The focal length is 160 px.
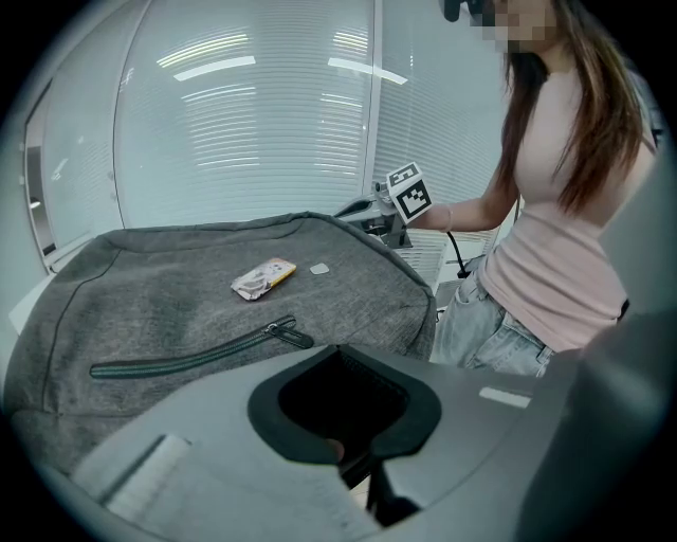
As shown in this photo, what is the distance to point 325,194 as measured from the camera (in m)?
0.571

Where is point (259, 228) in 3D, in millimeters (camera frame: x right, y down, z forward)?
(-137, -70, 257)

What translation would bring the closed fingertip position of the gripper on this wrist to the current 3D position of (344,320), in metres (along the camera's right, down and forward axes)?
(-0.003, -0.010, 0.019)

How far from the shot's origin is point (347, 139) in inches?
19.13

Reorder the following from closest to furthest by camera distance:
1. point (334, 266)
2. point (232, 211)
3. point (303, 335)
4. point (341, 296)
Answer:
1. point (303, 335)
2. point (341, 296)
3. point (334, 266)
4. point (232, 211)

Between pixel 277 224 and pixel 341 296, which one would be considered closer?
pixel 341 296

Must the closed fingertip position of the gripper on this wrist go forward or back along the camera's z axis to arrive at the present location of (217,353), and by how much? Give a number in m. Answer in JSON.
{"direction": "back", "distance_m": 0.020}

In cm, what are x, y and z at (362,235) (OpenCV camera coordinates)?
(3.6, -4.9, 23.2)

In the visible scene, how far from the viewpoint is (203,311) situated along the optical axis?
118 millimetres

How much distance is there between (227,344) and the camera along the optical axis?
0.317ft

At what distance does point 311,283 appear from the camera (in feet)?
0.577

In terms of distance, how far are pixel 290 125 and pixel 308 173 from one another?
7.18 inches

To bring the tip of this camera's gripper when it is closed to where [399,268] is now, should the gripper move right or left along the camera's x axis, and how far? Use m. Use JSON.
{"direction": "right", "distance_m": 0.065}

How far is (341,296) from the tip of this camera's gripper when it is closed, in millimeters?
49

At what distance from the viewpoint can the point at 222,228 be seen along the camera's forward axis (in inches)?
9.07

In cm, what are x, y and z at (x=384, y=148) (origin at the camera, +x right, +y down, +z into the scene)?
(17.9, -46.4, 52.1)

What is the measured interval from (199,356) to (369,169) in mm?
666

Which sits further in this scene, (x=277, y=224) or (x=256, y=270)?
(x=277, y=224)

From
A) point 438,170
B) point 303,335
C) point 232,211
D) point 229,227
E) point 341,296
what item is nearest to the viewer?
point 303,335

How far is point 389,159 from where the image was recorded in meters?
0.546

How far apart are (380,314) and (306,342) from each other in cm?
6.6

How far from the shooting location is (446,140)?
53.5cm

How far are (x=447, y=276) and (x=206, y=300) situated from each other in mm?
1108

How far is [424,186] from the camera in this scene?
0.219 meters

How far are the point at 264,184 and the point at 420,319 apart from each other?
61.1 centimetres

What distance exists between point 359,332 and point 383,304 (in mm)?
38

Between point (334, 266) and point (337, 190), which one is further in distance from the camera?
point (337, 190)
